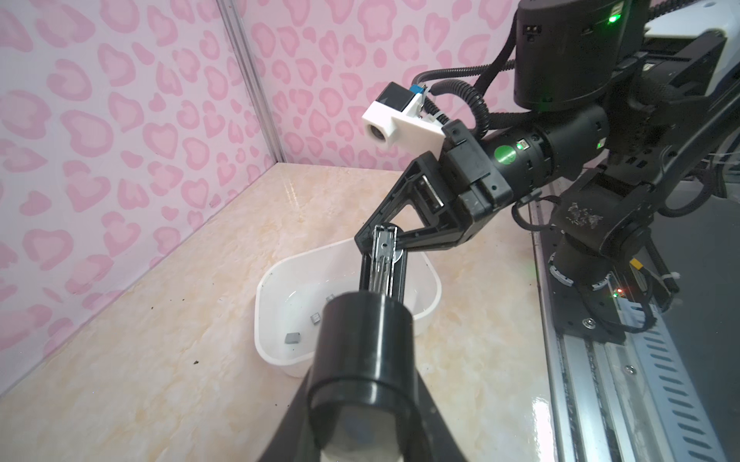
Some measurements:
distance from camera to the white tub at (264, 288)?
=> 380 mm
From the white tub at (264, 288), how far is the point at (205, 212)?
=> 416 mm
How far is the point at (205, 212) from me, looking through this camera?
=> 676 mm
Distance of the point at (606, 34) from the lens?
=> 146 mm
